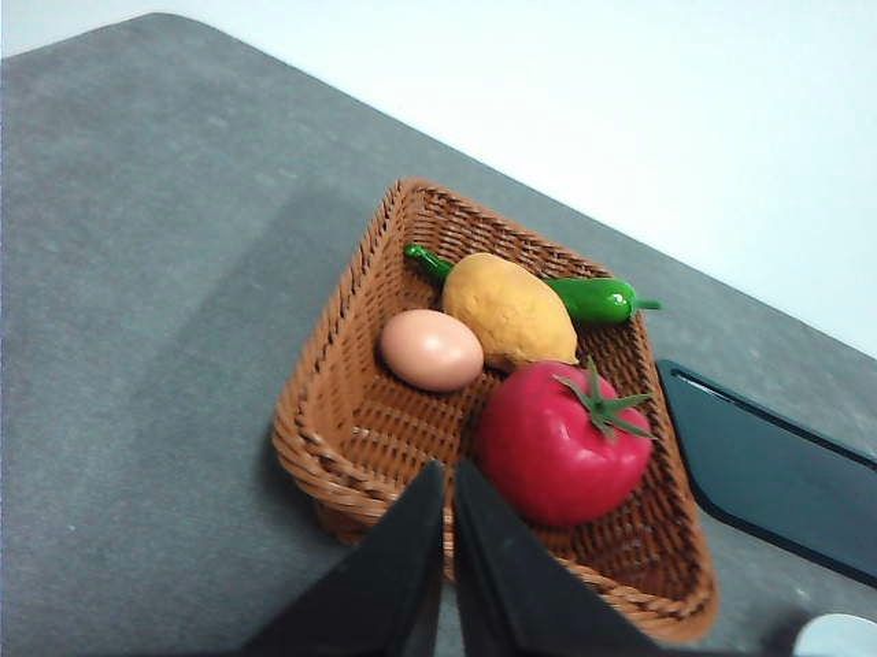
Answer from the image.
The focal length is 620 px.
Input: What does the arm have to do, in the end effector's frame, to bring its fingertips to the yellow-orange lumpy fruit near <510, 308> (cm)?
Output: Go 3.5 centimetres to the right, 4.4 centimetres down and 23.7 centimetres forward.
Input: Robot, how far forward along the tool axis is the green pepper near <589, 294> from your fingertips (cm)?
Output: 29.7 centimetres or so.
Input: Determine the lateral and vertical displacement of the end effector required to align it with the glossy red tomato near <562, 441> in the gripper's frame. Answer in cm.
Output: To center the glossy red tomato near <562, 441> on the tool axis, the gripper moves 4.9 centimetres to the right and 7.1 centimetres down.
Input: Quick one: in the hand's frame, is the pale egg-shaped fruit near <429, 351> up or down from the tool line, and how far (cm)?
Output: For the arm to point straight at the pale egg-shaped fruit near <429, 351>, its up/down shift in the tool frame is 5.5 centimetres down.
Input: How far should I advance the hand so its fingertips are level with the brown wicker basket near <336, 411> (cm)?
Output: Estimated 14.8 centimetres.
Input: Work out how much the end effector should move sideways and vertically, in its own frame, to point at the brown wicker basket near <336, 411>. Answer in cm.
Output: The sideways and vertical offset from the gripper's axis to the brown wicker basket near <336, 411> is 5.2 centimetres to the left and 6.4 centimetres down.
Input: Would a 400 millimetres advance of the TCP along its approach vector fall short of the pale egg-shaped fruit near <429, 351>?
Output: no
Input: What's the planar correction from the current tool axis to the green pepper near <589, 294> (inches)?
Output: In gripper coordinates, pointing the fingers straight at the green pepper near <589, 294> calls for a shift of 3.7 inches to the right and 2.1 inches down.
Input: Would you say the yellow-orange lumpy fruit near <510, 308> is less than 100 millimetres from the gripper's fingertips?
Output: no
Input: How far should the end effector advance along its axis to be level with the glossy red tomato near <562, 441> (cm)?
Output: 13.4 centimetres.
